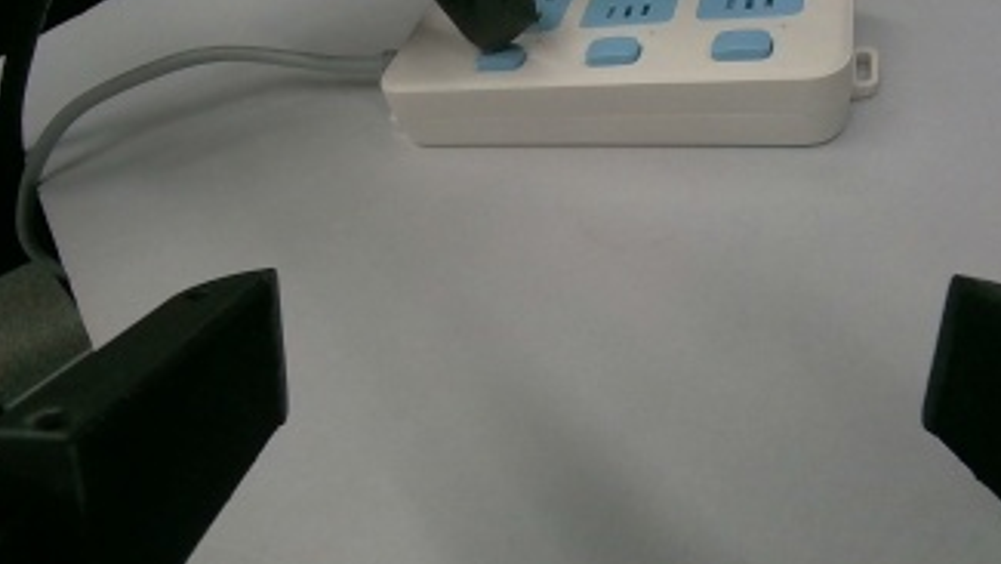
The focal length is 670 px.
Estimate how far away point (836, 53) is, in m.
0.196
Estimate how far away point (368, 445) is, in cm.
19.0
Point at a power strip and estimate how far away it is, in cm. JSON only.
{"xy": [682, 57], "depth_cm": 21.4}
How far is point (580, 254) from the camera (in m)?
0.212
